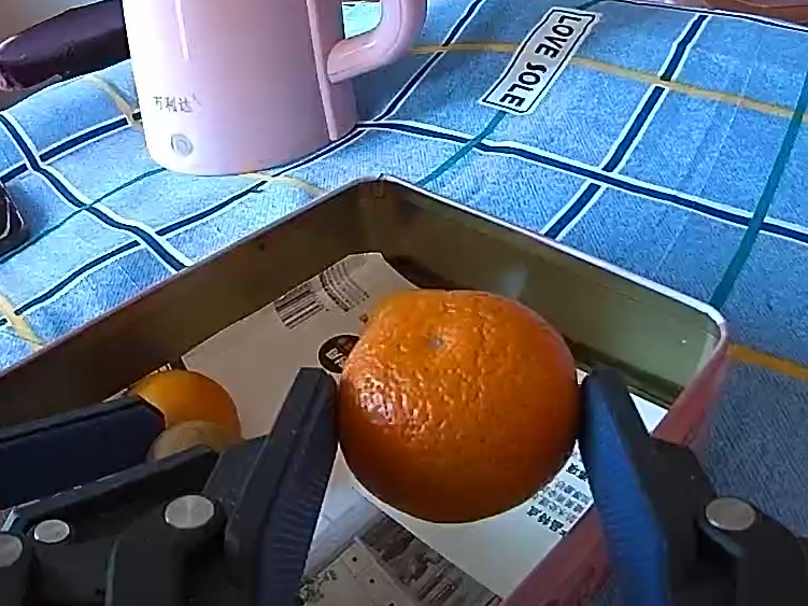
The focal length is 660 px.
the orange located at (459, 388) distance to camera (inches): 4.3
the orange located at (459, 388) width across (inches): 1.7
